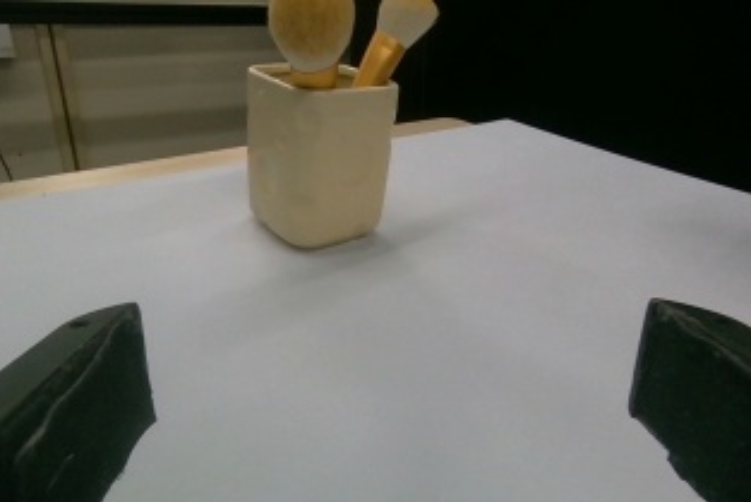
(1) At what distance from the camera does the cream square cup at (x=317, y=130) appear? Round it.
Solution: Approximately 31 centimetres.
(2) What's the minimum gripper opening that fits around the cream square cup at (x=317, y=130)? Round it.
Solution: 10 centimetres
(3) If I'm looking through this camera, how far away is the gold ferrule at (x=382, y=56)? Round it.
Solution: 33 centimetres from the camera.
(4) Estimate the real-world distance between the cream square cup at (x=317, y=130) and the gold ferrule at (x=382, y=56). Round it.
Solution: It comes to 7 centimetres.
